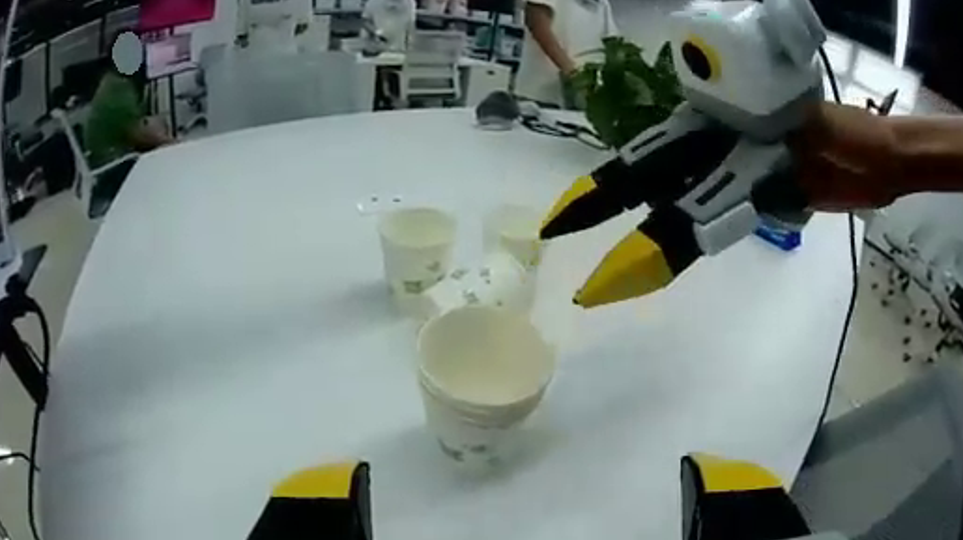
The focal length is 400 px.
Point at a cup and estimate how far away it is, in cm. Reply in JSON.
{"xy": [485, 363], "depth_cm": 22.1}
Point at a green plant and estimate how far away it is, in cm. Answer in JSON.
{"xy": [627, 94], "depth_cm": 72.4}
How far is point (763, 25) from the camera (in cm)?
13.7
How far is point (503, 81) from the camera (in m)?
3.172
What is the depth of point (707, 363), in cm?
39.3
